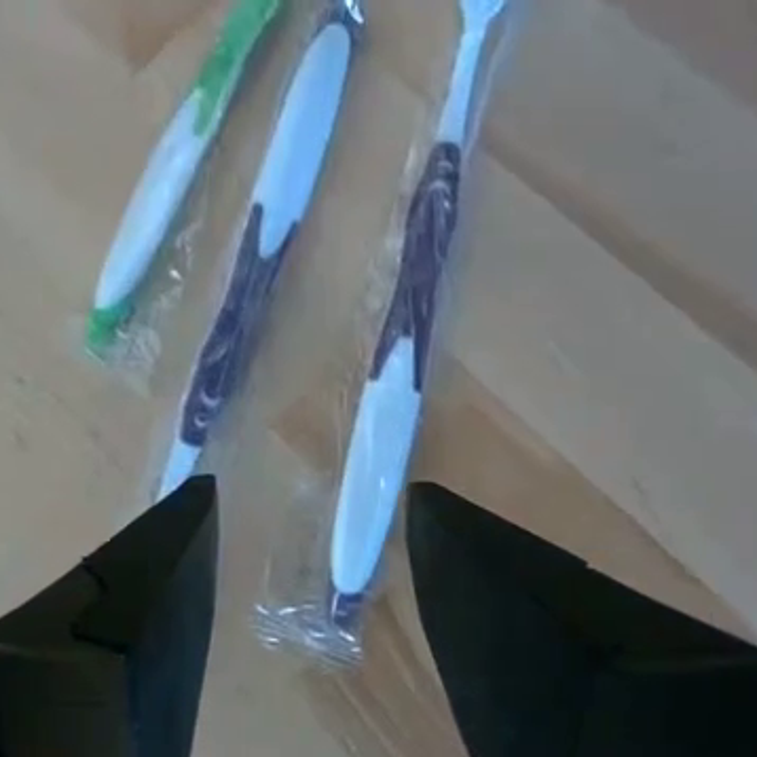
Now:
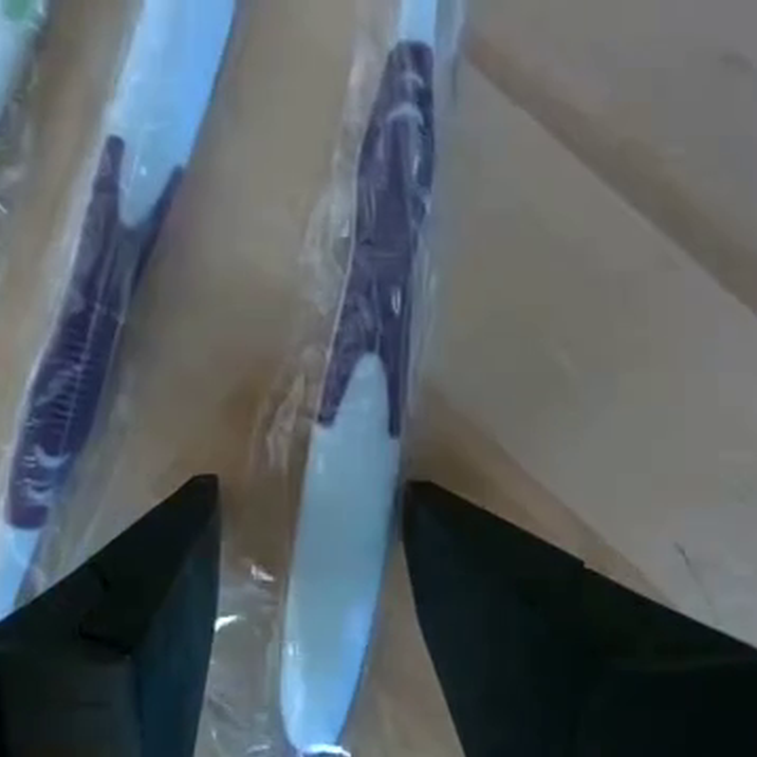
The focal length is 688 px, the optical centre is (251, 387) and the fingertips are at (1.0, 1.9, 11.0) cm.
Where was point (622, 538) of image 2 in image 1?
[596, 473]
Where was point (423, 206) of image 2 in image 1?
[446, 245]
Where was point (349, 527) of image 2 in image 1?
[385, 447]
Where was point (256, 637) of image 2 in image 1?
[317, 522]
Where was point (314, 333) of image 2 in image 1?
[370, 323]
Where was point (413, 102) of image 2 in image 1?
[443, 180]
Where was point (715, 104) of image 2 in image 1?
[659, 179]
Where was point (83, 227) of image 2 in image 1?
[237, 257]
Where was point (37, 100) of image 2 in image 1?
[210, 182]
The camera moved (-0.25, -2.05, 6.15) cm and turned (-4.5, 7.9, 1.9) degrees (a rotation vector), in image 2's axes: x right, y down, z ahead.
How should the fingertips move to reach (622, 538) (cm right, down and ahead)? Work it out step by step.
Same point in image 1: (596, 473)
Lens distortion: small
Corrected for the turn = (596, 473) rotated by (4.5, -7.9, -1.9) degrees = (484, 406)
Parallax in x = 484 - 622 = -138 px
Pixels from centre = 484 - 251 = 233 px
Depth = (focal length · move right - pixels from centre · move ahead) / parallax = (688 · (-0.25) - 233 · 6.15) / (-138) = (-172 - 1432.95) / (-138) = -1604.95 / (-138) = 11.6 cm
Right of the camera = (x - centre x) · depth / focal length = (622 - 251) · 11.6 / 688 = 6.3 cm
Down from the camera = (y - centre y) · depth / focal length = (538 - 387) · 11.6 / 688 = 2.5 cm
Offset = (right, down, depth) - fingertips = (6.3, 2.5, 11.6) - (1.0, 1.9, 11.0) = (5.3, 0.6, 0.6) cm
If I closed now, would that point be between the fingertips? no
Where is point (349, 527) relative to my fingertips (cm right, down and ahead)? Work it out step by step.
Same point in image 1: (385, 447)
Lens distortion: small
Corrected for the turn = (385, 447) rotated by (4.5, -7.9, -1.9) degrees = (289, 389)
Parallax in y = 389 - 527 = -138 px
Pixels from centre = 389 - 387 = 2 px
Depth = (focal length · move down - pixels from centre · move ahead) / parallax = (688 · (-2.05) - 2 · 6.15) / (-138) = (-1410.4 - 12.3) / (-138) = -1422.7 / (-138) = 10.3 cm
Right of the camera = (x - centre x) · depth / focal length = (349 - 251) · 10.3 / 688 = 1.5 cm
Down from the camera = (y - centre y) · depth / focal length = (527 - 387) · 10.3 / 688 = 2.1 cm
Offset = (right, down, depth) - fingertips = (1.5, 2.1, 10.3) - (1.0, 1.9, 11.0) = (0.5, 0.2, -0.7) cm
If I closed now, would that point be between the fingertips? yes
